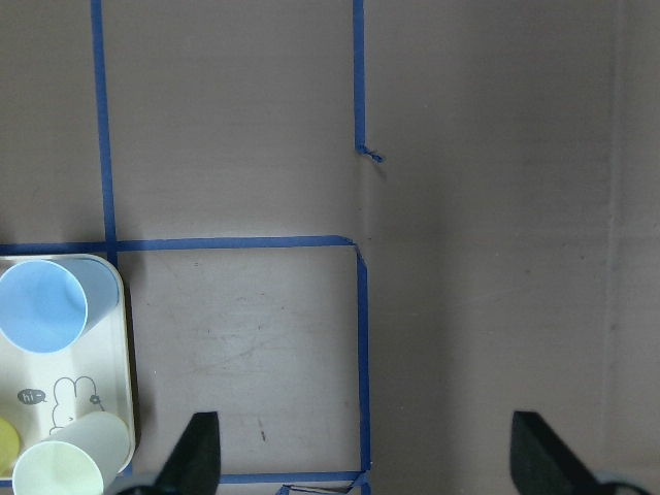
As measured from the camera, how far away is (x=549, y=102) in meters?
0.446

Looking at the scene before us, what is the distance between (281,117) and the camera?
0.447m

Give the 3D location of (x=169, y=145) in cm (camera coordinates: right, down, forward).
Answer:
(-15.3, -9.8, 45.0)

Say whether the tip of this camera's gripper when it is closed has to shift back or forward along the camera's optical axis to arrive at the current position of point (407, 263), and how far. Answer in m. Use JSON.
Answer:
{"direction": "forward", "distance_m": 0.301}

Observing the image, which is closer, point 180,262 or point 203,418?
point 203,418

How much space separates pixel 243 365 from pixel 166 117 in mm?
249

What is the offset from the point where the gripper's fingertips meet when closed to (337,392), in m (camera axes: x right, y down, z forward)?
(-0.007, 0.085, 0.315)

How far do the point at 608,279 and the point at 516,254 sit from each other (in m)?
0.095

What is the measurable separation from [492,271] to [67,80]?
439mm

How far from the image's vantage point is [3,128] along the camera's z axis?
44.8 centimetres

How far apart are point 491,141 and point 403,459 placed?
324mm

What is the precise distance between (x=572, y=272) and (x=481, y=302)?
93 millimetres

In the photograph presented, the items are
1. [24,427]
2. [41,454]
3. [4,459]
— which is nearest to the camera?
[41,454]

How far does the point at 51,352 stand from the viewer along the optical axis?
390mm

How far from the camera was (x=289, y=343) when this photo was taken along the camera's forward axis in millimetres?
470

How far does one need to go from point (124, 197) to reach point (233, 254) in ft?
0.382

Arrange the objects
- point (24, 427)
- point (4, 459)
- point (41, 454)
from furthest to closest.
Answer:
point (24, 427)
point (4, 459)
point (41, 454)

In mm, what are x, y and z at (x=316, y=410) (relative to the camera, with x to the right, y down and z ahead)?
(-16, 161, 477)

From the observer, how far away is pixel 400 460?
482mm

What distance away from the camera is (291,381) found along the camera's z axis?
0.474m

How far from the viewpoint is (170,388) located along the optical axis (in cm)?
47.6

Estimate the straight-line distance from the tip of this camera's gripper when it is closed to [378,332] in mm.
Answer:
311

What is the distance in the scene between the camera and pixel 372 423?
0.478 m

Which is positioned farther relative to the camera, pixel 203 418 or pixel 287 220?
pixel 287 220

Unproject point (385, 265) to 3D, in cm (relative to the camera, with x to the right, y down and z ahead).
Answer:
(5.1, 1.5, 46.2)

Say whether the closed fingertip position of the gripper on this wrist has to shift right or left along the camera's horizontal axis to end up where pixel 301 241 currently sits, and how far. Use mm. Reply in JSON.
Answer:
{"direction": "left", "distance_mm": 42}

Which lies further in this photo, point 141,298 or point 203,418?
point 141,298
